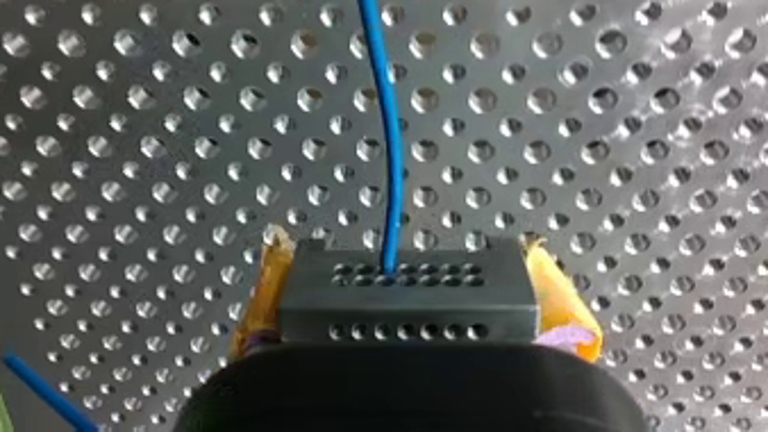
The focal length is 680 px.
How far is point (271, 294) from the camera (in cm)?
12.7
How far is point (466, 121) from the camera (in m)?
0.240
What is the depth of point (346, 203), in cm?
26.1
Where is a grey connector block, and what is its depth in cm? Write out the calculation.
Pixel: (455, 298)
Endpoints: (285, 291), (532, 291)
Apparent span = 532 − 285 = 247 px
True span ≈ 4.3 cm
Distance = focal length × true span / apparent span = 680 × 4.3 / 247 = 11.8 cm
